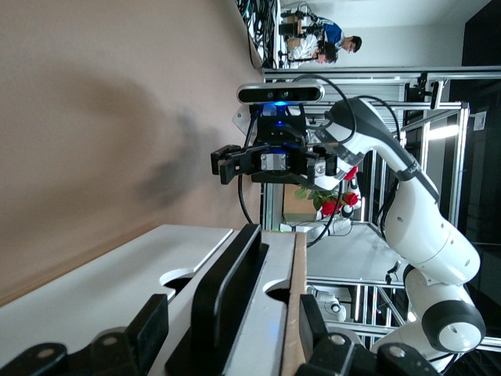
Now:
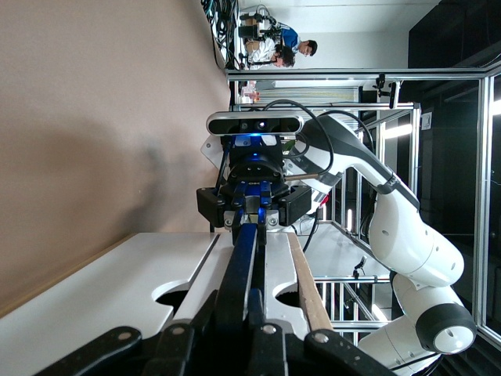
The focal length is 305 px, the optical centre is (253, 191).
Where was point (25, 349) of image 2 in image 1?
[59, 310]
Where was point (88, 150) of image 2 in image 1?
[121, 149]
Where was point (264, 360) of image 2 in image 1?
on the gripper
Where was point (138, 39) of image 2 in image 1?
[171, 47]
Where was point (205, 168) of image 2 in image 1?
hidden
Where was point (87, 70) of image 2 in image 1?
[122, 79]
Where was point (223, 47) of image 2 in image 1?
[260, 46]
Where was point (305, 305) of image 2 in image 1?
[289, 299]
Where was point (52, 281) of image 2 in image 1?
[85, 260]
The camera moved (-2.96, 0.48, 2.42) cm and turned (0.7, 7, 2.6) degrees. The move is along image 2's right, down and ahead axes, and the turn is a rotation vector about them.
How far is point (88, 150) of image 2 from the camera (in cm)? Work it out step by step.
Match in image 1: (121, 149)
Lens distortion: small
Corrected for the turn = (121, 149) rotated by (-0.7, -7, -2.6) degrees = (72, 158)
Parallax in x = 72 − 88 = -16 px
Pixels from centre = 72 − 253 = -181 px
Depth = (focal length × move right − pixels from centre × move ahead) / parallax = (305 × (-2.96) − (-181) × 2.42) / (-16) = (-902.8 − (-438.02)) / (-16) = -464.78 / (-16) = 29.0 cm
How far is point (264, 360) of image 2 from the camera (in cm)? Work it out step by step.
Match in image 1: it moves with the camera, so can't triangulate
Depth by eye ≈ 9.1 cm
